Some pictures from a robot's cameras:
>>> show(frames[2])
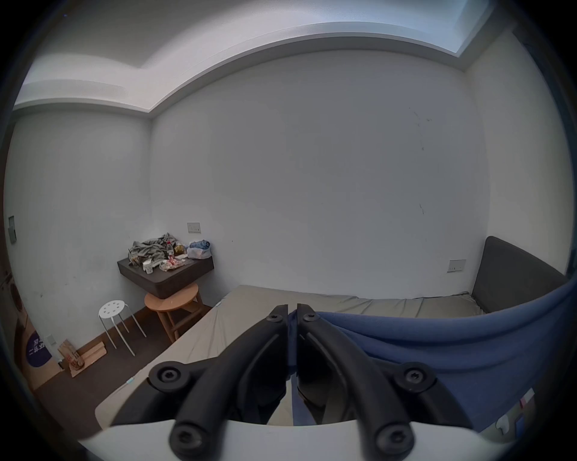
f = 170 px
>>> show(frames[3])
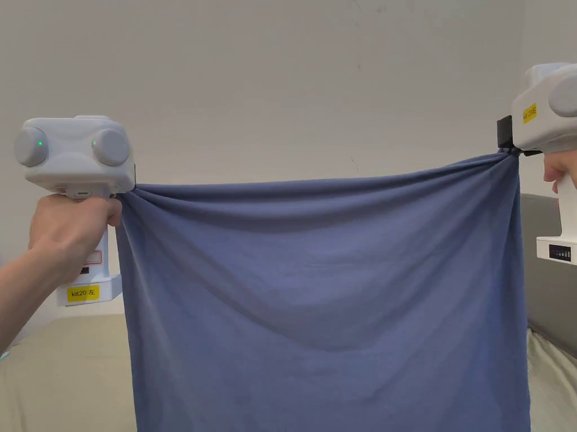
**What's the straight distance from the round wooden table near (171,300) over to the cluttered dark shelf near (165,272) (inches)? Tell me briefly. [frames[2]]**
About 9.2 in apart.

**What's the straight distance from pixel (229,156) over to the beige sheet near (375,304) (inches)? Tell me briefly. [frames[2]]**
Around 60.5 in.

